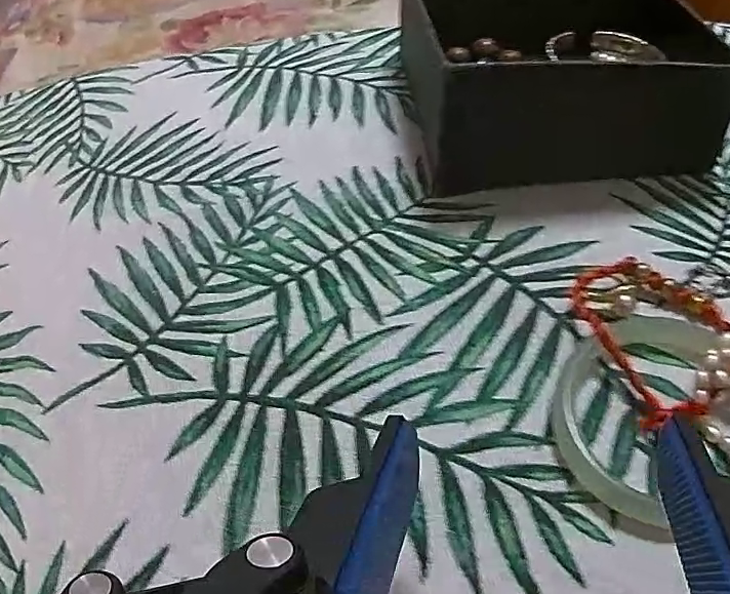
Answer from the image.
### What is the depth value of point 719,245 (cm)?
21.7 cm

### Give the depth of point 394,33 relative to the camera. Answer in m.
0.344 m

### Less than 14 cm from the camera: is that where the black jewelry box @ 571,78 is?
No

